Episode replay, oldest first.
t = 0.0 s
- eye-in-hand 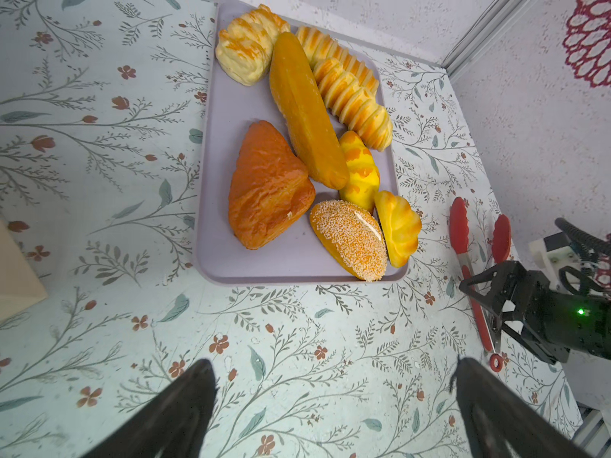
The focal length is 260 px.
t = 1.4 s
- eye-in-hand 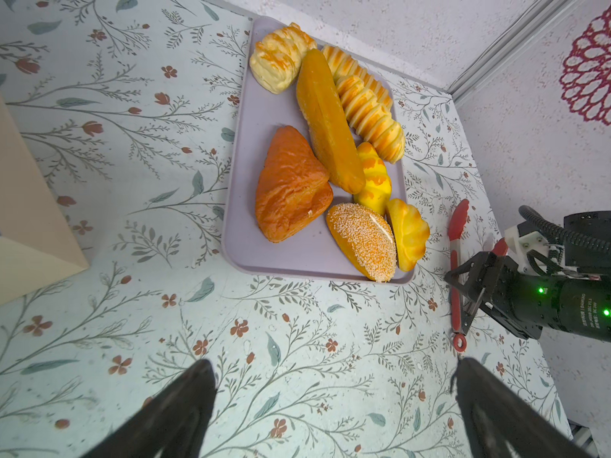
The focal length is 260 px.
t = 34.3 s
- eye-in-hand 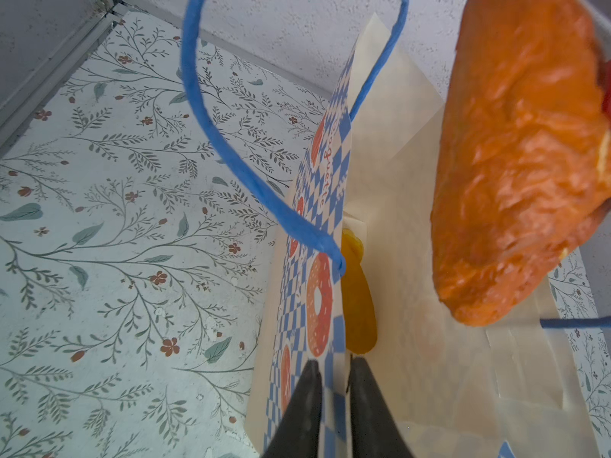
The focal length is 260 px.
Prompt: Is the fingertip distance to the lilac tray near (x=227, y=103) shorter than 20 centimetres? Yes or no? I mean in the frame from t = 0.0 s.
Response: No.

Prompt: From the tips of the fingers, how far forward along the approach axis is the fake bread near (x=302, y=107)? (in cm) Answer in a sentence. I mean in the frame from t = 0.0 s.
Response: For the fingertips to be even with the fake bread near (x=302, y=107), the arm must advance 27.1 centimetres.

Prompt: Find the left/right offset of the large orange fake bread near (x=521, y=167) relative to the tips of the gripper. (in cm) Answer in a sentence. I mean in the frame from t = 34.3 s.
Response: The left/right gap between the gripper fingers and the large orange fake bread near (x=521, y=167) measures 6.2 centimetres right.

